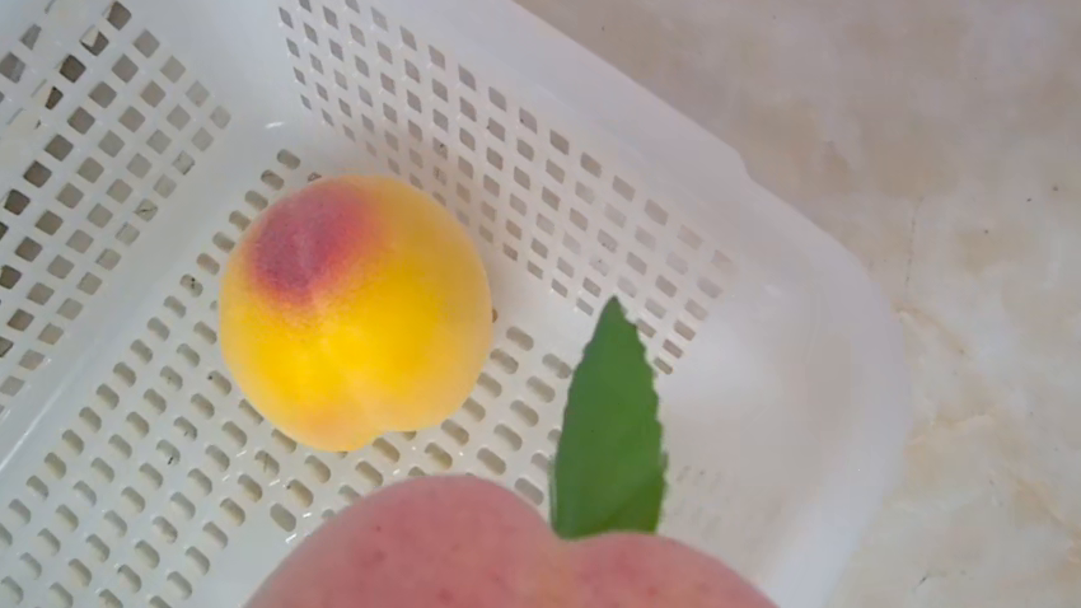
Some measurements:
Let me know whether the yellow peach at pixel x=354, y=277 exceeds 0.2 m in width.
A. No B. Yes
A.

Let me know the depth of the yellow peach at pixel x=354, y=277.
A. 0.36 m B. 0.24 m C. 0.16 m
B.

